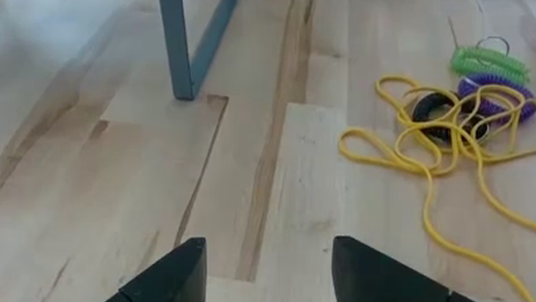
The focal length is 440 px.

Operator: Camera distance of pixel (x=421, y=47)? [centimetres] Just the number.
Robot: 40.2
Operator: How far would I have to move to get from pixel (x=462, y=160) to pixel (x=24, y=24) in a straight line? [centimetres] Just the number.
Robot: 40.5
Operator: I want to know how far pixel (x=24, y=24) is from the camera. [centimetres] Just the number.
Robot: 41.5
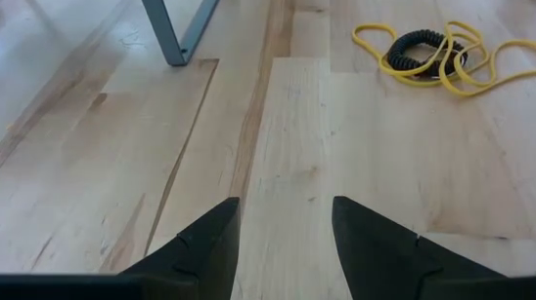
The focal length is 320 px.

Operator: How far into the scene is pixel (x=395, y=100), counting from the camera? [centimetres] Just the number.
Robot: 20.8
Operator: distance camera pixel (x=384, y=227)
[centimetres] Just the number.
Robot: 8.1
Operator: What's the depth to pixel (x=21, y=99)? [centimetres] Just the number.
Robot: 24.6
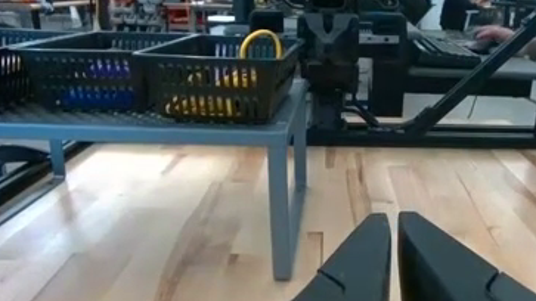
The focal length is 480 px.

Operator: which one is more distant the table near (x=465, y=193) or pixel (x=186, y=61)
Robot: table near (x=465, y=193)
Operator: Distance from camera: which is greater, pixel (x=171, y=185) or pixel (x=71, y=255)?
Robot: pixel (x=171, y=185)
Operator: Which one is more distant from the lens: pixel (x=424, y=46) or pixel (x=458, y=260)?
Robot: pixel (x=424, y=46)
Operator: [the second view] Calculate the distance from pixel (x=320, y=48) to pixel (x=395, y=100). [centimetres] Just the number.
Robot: 8.0
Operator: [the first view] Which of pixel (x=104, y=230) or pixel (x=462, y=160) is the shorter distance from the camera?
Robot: pixel (x=104, y=230)
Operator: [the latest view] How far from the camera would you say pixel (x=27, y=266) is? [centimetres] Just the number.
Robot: 46.7
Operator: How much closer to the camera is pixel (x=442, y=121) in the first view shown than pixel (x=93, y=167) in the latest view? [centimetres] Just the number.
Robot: 38.6
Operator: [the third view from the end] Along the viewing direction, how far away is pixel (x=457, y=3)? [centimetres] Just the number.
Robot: 47.3
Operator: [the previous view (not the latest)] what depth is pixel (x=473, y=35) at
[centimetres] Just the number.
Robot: 24.9
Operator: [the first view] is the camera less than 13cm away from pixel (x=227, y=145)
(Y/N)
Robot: N
